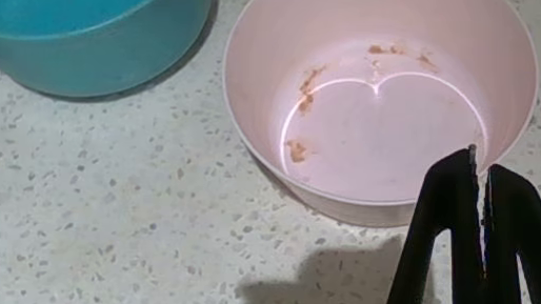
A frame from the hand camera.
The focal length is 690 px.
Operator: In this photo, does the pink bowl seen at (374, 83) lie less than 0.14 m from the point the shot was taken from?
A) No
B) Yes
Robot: A)
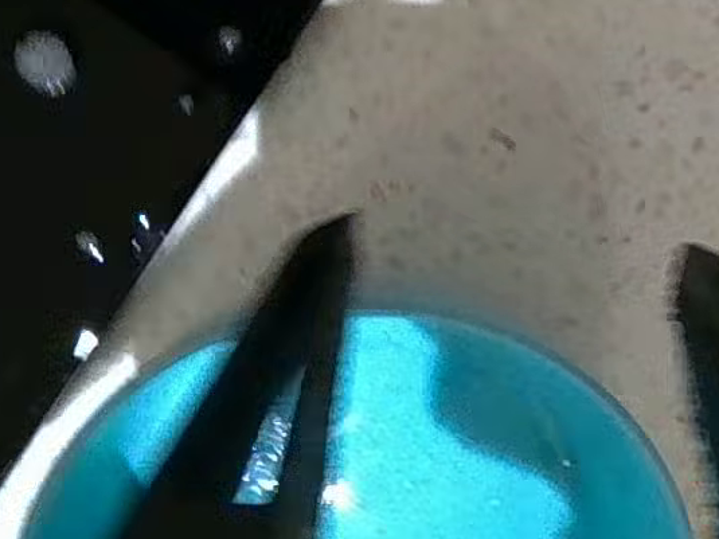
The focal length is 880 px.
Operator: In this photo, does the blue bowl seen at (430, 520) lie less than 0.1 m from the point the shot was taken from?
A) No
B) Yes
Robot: A)
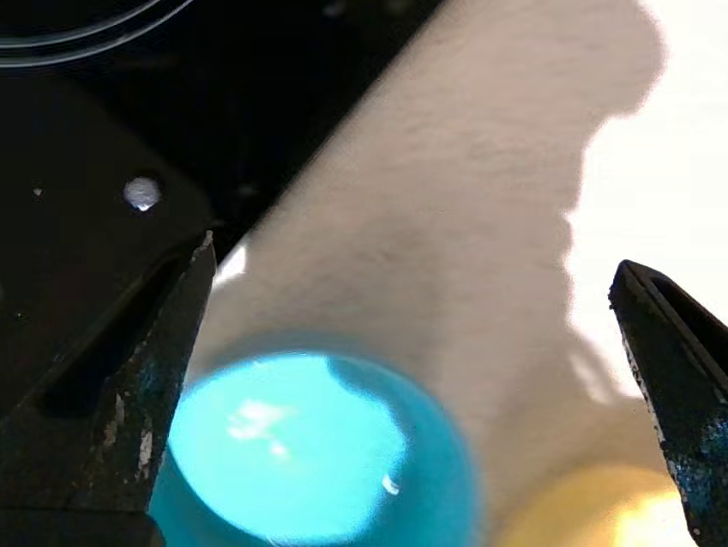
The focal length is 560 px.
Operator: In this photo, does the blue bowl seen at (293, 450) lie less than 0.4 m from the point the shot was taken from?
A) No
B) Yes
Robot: B)
